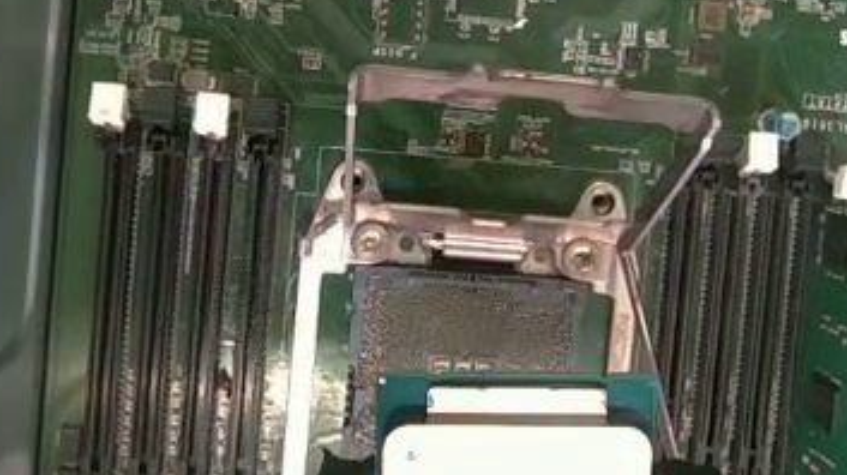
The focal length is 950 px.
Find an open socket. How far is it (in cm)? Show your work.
Position in the image: (469, 325)
Edges: (351, 337), (605, 337)
Size in pixels = 605 - 351 = 254 px
Actual size: about 5.7 cm
Depth = focal length * actual size / size in pixels = 950 * 5.7 / 254 = 21.3 cm
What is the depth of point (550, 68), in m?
0.215
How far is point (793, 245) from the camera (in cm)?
21.7
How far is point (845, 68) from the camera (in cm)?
22.1
